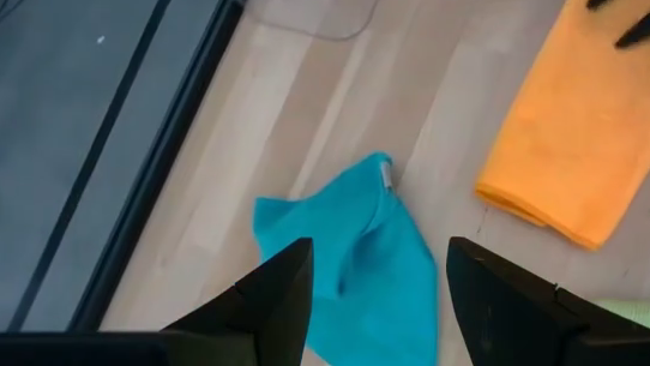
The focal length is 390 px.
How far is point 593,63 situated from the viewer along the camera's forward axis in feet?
0.936

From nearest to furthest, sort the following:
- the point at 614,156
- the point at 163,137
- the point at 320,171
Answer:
the point at 614,156 < the point at 320,171 < the point at 163,137

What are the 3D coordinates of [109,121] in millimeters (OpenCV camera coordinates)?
(-990, -280, 1837)

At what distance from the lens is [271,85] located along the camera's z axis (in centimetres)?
40.3

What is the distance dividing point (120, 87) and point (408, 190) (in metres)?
1.909

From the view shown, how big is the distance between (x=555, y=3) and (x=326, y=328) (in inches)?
12.97

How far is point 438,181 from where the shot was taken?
31.9 cm

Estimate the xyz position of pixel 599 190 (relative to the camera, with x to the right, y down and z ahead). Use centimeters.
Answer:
(19.3, 0.5, 26.2)

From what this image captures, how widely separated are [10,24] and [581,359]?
119.89 inches

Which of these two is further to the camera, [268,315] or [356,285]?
[356,285]

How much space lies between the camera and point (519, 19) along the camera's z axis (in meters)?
0.329

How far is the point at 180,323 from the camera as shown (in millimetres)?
65

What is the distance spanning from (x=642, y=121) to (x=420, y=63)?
6.97 inches

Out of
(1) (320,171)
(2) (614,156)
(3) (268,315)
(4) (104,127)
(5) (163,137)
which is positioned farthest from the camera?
(4) (104,127)

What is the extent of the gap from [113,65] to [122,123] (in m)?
0.336

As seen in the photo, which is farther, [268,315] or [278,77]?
[278,77]

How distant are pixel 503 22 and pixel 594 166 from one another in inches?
5.88

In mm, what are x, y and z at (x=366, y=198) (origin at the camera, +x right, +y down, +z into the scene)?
(31, 12, 289)

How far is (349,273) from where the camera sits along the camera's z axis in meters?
0.280

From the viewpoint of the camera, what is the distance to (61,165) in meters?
1.878

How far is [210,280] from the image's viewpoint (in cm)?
37.2

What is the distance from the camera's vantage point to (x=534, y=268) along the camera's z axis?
27.8 centimetres

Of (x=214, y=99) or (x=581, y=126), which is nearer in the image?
(x=581, y=126)
